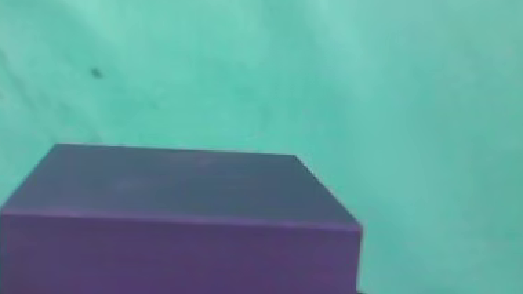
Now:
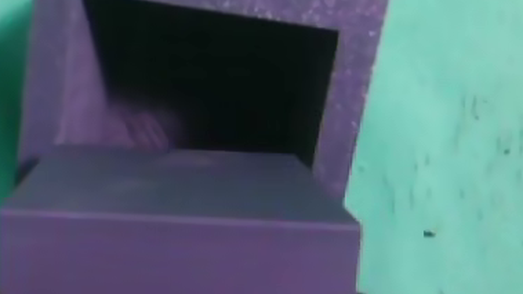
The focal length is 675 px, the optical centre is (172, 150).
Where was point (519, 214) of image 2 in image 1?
out of view
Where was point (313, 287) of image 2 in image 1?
moved
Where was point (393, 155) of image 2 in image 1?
out of view
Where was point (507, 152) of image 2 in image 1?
out of view
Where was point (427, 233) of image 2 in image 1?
out of view
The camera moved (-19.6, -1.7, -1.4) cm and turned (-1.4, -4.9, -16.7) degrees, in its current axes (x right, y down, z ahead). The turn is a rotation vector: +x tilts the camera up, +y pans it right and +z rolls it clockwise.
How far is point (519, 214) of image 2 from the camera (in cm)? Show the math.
In image 1: out of view, so can't triangulate
Depth by eye ≈ 23.8 cm
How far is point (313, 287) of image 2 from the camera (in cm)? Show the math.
In image 1: it moved, so can't triangulate
Depth by eye ≈ 10.5 cm
